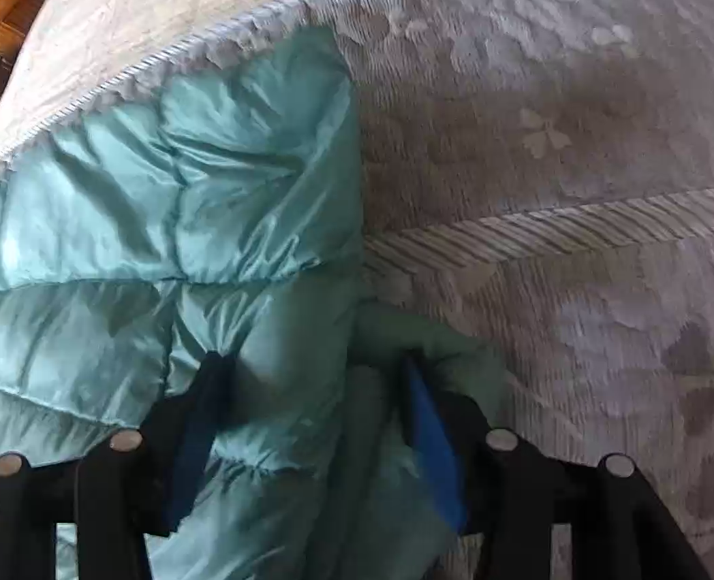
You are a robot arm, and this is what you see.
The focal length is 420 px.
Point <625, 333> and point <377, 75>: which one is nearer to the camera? point <625, 333>
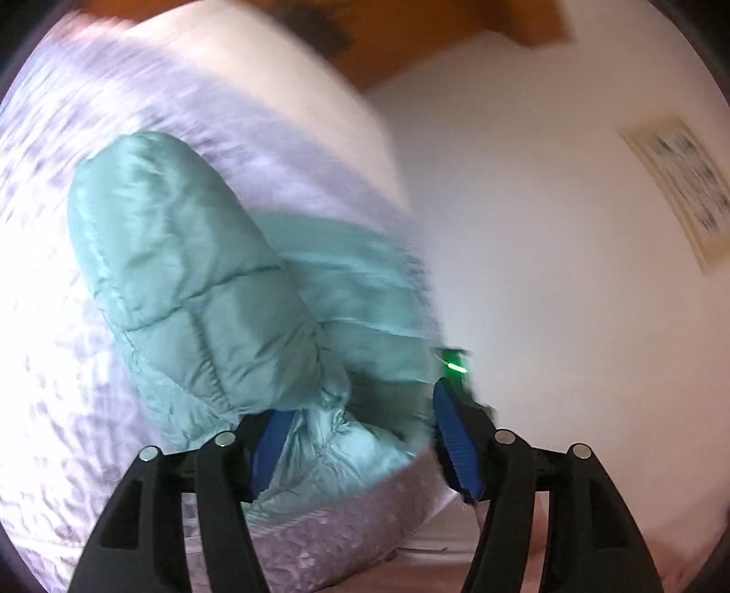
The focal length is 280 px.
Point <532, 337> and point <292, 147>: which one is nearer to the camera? point <292, 147>
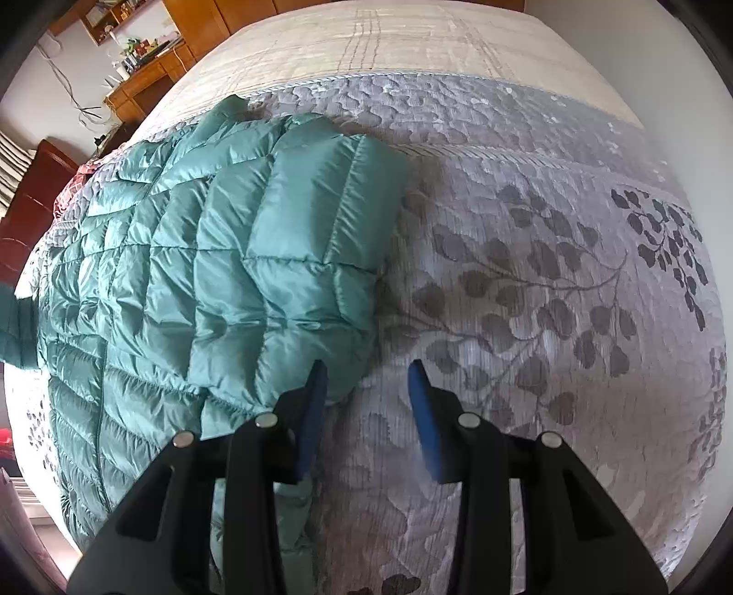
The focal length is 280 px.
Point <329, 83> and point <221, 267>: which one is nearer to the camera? point <221, 267>
